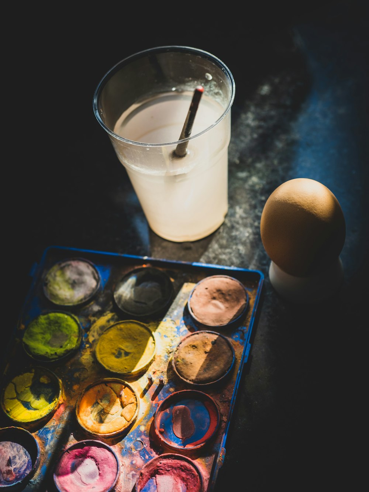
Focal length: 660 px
the paint pan at (186, 420) - width (mm) ... 30
the clear drinking glass estimated length (mm) ... 105
the dark blue paint pan at (144, 292)/the brown egg farther from lens ... dark blue paint pan
the brown egg width (real) (mm) ... 47
width (the clear drinking glass) (mm) ... 64
the brown paint pan at (203, 358) width (real) (mm) ... 32
the paintbrush grasp width (mm) ... 4
